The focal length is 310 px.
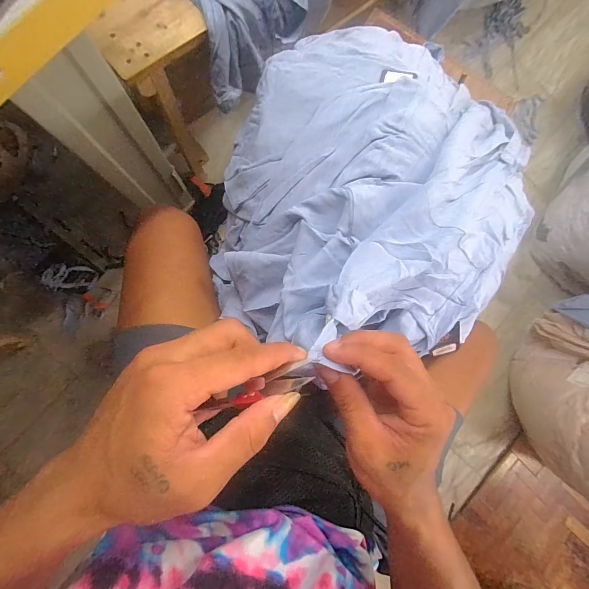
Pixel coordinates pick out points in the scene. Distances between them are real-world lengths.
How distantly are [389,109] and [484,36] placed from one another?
1112 millimetres

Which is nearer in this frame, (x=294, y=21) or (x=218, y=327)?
(x=218, y=327)

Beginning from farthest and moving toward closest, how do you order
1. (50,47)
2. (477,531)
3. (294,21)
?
1. (477,531)
2. (294,21)
3. (50,47)

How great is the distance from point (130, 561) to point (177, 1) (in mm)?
763

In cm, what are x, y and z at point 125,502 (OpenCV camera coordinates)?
(-8.8, 10.8, 16.1)

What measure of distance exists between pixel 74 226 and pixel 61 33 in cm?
76.3

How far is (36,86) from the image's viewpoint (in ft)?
1.23

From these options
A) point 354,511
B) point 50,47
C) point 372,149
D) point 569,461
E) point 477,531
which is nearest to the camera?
point 50,47

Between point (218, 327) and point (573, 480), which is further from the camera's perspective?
point (573, 480)

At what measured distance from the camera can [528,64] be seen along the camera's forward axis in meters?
1.12

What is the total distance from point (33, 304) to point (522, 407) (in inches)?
59.46

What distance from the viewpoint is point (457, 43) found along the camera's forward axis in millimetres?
1072

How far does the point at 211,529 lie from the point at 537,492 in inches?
49.96

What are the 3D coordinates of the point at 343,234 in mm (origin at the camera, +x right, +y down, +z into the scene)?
(58, -72, 368)

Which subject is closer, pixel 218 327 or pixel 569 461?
pixel 218 327

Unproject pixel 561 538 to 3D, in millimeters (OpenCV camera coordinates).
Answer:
(921, 841, 1071)

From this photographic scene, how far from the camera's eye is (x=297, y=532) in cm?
29.2

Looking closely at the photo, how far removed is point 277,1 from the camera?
1.842 feet

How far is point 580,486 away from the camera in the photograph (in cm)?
77.6

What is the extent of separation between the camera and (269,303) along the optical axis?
0.43 m

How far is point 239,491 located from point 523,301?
3.907 ft

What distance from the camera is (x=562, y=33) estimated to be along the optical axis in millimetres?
1137

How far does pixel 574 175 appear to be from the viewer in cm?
102.5
